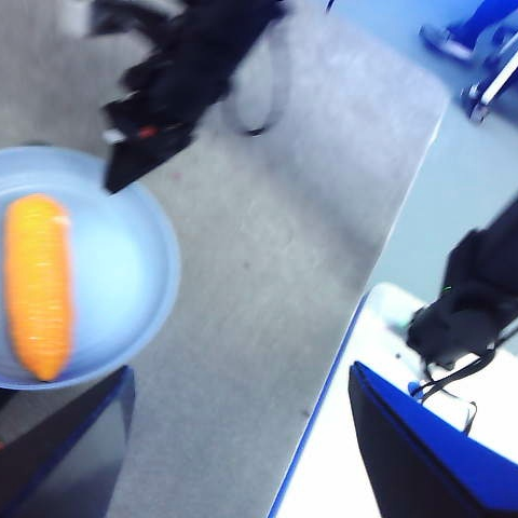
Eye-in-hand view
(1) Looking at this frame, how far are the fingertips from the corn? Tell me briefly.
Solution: Roughly 0.326 meters.
